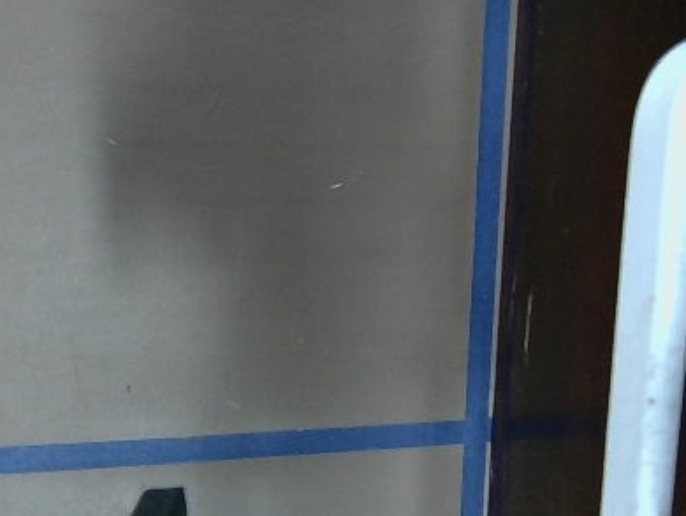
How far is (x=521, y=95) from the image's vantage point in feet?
0.989

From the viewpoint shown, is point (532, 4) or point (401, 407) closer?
point (532, 4)

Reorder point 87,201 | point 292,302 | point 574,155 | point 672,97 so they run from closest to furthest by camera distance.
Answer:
1. point 672,97
2. point 574,155
3. point 87,201
4. point 292,302

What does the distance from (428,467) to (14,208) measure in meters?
0.187

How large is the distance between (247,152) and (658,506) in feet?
0.619

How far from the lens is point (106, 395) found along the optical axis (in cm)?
30.5

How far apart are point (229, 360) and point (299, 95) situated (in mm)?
102

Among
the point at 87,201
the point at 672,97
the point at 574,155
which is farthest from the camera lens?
the point at 87,201

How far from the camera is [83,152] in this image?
287 mm

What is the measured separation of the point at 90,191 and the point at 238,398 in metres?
0.094

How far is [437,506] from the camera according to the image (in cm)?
34.2

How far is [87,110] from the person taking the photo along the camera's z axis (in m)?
0.285

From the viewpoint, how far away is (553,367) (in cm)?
29.1

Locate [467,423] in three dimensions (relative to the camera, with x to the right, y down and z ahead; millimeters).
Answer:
(50, 67, 332)

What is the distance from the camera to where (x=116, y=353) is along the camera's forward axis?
0.995 ft

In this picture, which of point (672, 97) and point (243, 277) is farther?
point (243, 277)

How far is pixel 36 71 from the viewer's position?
279 mm

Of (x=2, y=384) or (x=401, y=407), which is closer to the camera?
(x=2, y=384)

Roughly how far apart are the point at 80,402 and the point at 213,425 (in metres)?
0.049

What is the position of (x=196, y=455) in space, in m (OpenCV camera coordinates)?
(-0.056, 0.075, 0.316)

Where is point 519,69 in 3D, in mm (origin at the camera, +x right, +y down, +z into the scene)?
(66, -70, 303)

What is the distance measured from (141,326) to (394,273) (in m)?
0.097

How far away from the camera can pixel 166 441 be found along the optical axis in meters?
0.313
